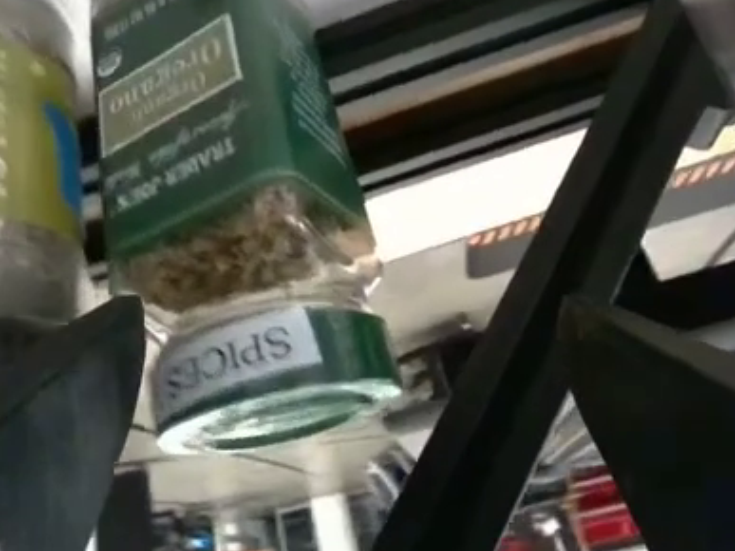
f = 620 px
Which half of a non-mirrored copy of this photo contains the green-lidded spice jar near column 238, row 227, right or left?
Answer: left
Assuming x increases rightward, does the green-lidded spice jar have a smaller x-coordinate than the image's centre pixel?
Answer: yes
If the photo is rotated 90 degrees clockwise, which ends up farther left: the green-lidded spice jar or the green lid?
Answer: the green lid
